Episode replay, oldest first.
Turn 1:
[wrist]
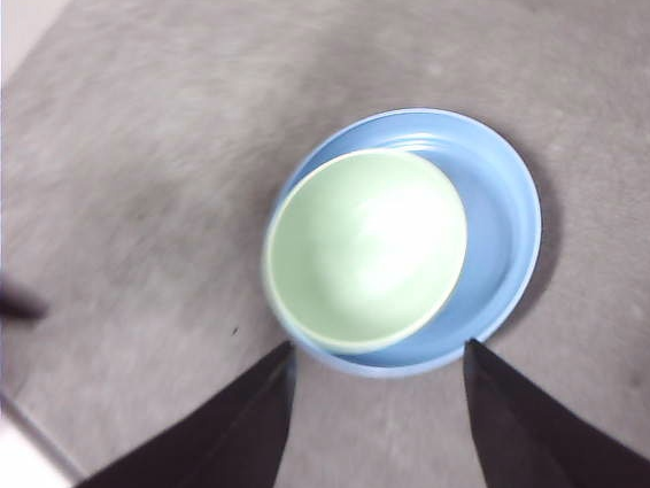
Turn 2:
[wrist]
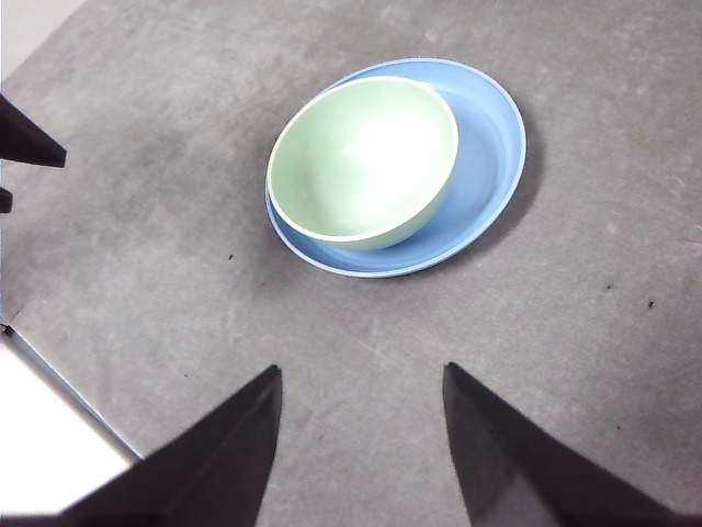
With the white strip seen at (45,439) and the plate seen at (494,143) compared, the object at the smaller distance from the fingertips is the plate.
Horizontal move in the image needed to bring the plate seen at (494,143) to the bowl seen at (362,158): left.
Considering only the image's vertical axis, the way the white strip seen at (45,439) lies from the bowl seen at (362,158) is down.
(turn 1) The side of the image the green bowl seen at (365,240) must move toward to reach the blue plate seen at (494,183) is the right.
